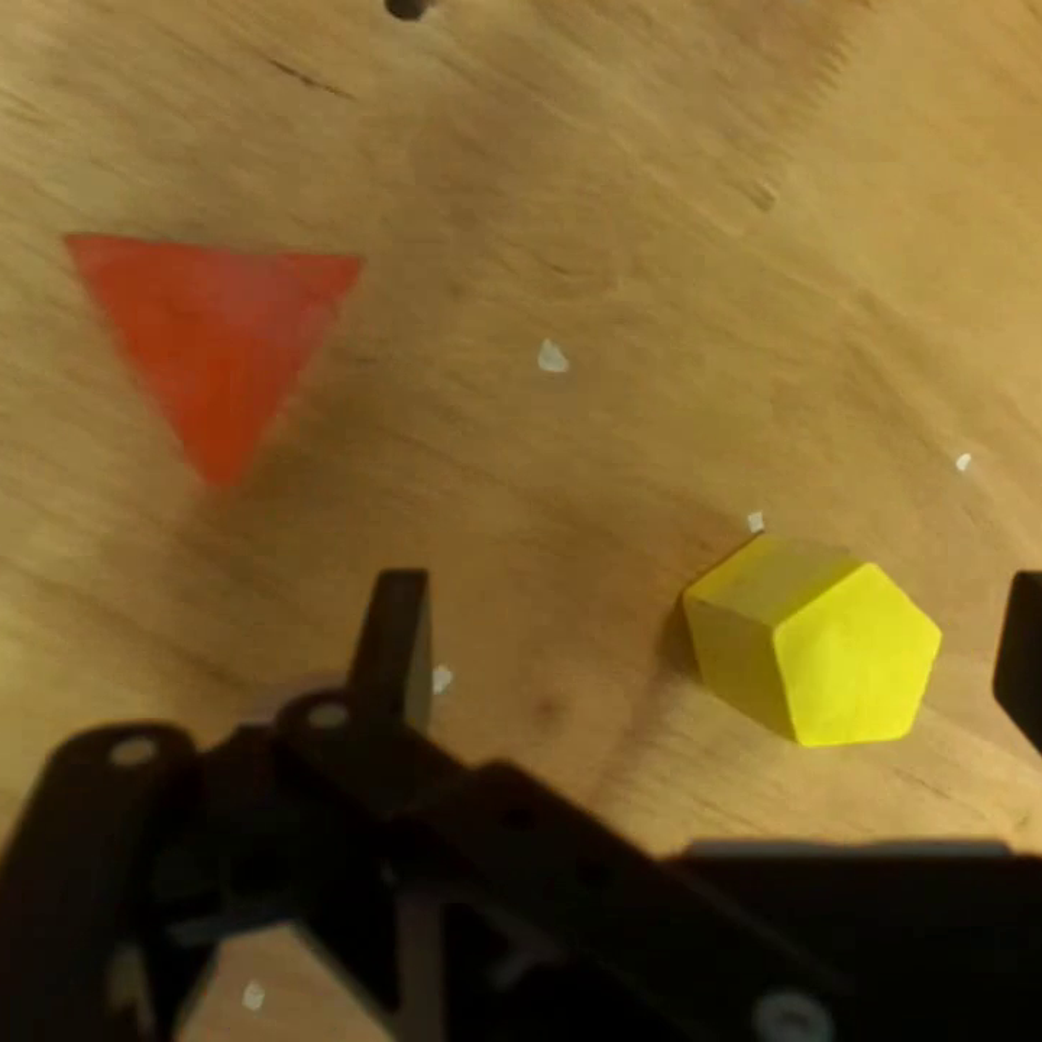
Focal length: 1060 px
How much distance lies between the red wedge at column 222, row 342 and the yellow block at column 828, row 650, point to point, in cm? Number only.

13.6

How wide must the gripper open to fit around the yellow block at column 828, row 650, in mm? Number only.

54

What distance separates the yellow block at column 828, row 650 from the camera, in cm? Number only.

21.5

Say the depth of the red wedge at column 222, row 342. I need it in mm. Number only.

209

